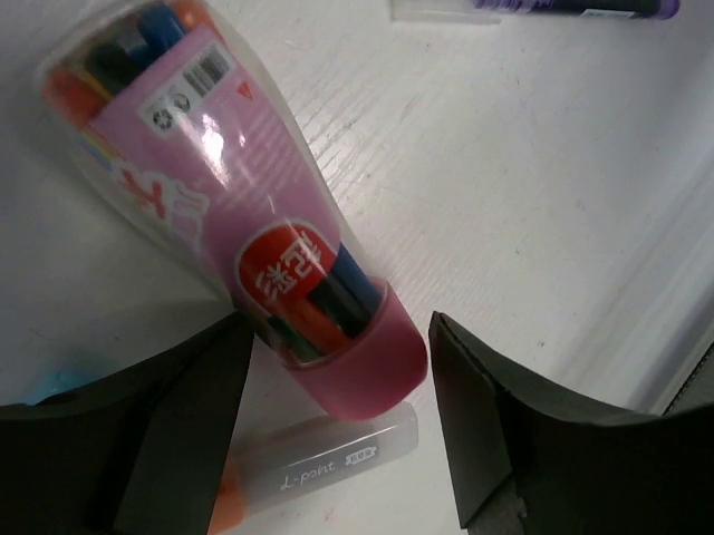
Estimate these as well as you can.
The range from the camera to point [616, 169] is 20.8 cm.
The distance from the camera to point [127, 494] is 7.1 cm.
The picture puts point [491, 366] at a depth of 9.7 cm.
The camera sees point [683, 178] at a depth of 23.0 cm.
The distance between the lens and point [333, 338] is 11.7 cm.
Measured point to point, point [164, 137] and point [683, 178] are 25.7 cm apart.
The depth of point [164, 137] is 8.6 cm.
